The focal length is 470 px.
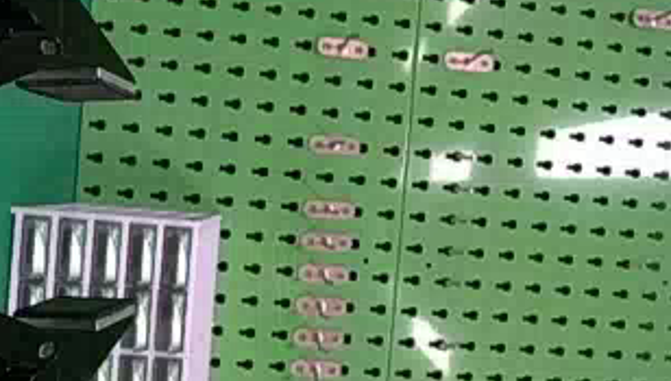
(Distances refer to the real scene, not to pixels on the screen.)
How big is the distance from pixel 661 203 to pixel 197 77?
0.777 meters

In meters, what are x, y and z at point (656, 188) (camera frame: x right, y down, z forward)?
(0.524, -0.004, 0.764)

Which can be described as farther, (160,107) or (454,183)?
(454,183)

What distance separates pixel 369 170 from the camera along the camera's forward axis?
0.732 m

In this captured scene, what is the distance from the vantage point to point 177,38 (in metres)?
0.715

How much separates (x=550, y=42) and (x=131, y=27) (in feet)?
2.169

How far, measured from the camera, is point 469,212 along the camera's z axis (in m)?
0.743

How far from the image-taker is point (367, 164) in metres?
0.732

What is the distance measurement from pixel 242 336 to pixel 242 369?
0.051 m

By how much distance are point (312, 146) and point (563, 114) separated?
1.324 feet

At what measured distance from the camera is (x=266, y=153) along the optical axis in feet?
2.365

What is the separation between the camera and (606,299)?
29.94 inches

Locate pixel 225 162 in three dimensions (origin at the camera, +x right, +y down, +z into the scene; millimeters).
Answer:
(-167, -43, 716)

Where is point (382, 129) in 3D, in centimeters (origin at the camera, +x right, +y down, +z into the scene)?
(7.3, -9.5, 73.3)

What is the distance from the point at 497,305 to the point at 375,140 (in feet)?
1.076

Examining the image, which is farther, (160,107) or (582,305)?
(582,305)

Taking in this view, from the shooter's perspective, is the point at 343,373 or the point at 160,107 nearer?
the point at 160,107

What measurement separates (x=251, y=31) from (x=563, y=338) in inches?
27.30

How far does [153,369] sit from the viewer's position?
1.847ft

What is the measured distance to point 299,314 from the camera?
2.382 ft

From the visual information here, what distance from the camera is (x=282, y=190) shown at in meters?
0.723
